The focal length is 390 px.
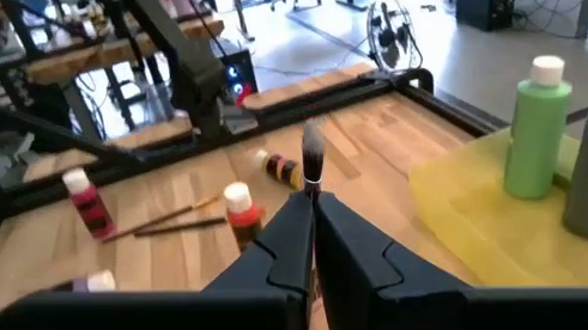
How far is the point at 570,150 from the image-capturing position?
17.51 inches

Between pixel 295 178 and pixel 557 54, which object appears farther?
pixel 557 54

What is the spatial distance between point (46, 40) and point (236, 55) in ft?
3.341

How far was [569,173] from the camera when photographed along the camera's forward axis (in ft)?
1.490

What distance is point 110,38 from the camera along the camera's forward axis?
1522 mm

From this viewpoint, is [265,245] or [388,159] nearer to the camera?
[265,245]

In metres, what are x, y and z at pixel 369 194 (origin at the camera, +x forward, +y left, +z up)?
(0.525, -0.100, -0.038)

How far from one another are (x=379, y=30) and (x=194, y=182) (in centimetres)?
221.7

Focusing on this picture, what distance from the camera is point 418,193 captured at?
0.442m

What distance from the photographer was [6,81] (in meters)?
1.470

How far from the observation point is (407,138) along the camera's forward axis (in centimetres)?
61.8

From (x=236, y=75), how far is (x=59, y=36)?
0.977 m

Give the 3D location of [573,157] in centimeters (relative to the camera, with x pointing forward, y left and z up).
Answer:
(44.6, -31.5, 0.9)

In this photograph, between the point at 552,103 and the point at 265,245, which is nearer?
the point at 265,245

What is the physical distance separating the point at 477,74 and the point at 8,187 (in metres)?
2.653

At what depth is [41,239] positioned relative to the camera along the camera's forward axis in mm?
560

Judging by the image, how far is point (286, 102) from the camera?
758mm
